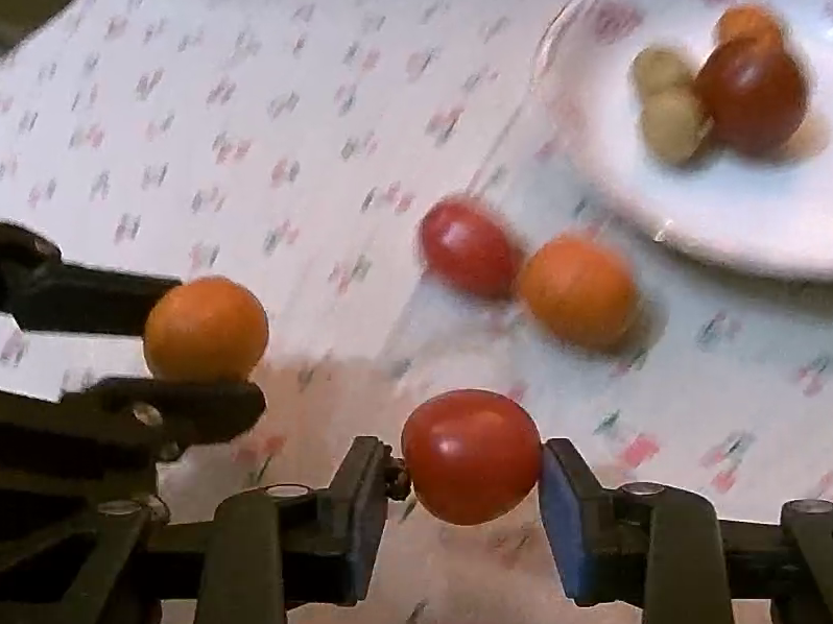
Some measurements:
To reach the orange fruit at x=206, y=328, the round red tomato at x=467, y=446 would have to move horizontally in the image, toward the left.
Toward the round red tomato at x=467, y=446, the orange fruit at x=206, y=328 must move in the image in this vertical direction: down.
